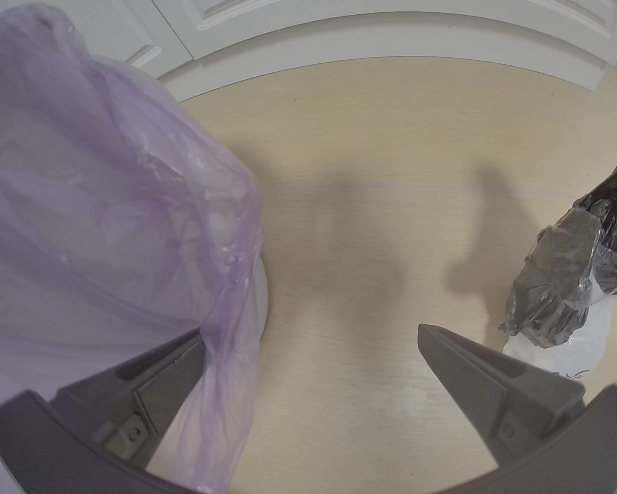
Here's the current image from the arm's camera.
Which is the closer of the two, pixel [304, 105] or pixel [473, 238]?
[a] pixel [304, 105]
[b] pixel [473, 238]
b
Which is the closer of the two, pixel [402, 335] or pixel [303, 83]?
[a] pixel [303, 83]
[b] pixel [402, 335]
b
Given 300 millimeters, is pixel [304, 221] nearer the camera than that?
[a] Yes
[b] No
a
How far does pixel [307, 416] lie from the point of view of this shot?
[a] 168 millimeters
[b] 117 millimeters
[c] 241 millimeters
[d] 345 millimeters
a
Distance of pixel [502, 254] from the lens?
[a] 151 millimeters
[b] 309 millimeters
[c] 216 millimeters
a
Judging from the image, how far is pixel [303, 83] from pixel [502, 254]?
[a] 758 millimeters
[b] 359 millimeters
b
